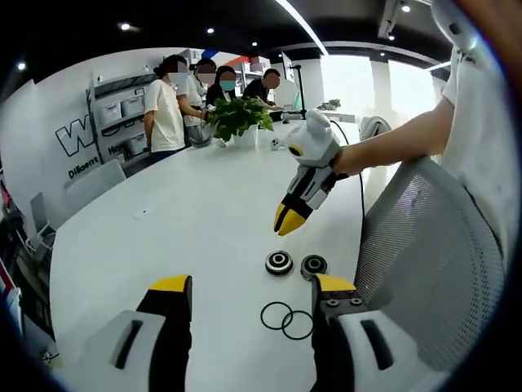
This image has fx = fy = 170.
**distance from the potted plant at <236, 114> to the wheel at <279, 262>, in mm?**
769 mm

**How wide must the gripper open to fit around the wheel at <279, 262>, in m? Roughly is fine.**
0.04 m

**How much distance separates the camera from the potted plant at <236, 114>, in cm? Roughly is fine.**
80 cm

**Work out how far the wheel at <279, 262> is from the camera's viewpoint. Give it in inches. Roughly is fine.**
10 in

